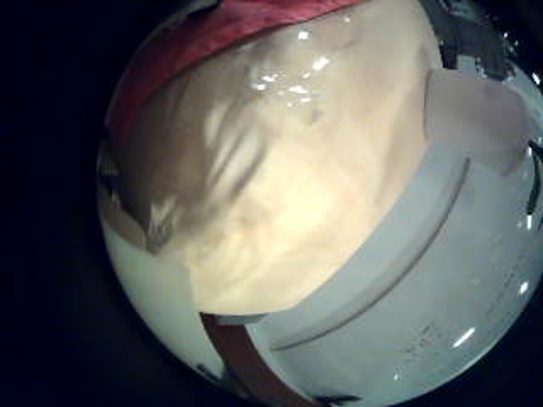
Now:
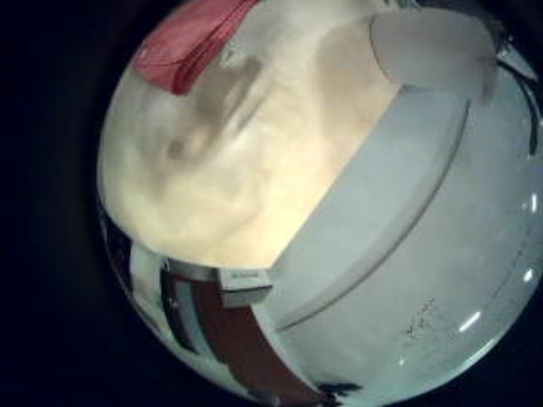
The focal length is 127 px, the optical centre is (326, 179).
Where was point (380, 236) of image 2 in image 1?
[386, 269]
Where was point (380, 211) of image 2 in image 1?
[387, 246]
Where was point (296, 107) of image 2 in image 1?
[363, 188]
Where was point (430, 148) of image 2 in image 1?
[435, 187]
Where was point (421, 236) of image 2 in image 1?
[424, 269]
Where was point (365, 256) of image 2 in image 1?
[370, 288]
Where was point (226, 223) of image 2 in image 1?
[268, 289]
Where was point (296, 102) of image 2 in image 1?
[365, 184]
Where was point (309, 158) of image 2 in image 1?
[357, 227]
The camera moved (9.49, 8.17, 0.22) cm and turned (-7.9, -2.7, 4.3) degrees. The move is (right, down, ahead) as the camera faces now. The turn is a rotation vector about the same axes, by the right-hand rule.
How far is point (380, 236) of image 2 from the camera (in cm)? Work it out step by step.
Same point in image 1: (386, 269)
Lens distortion: too large to triangulate
Estimated depth ≈ 56.5 cm
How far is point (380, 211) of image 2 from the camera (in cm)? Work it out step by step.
Same point in image 1: (387, 246)
Lens distortion: too large to triangulate
Estimated depth ≈ 60.2 cm
